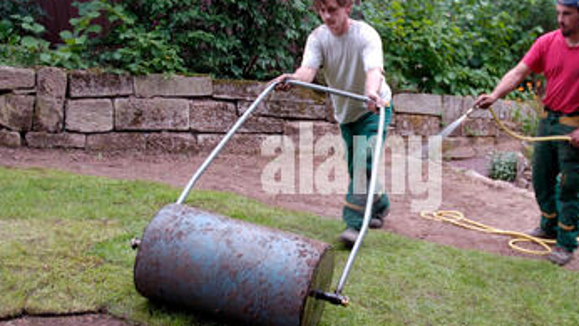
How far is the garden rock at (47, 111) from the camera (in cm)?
600.4
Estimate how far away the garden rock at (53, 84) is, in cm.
597.7
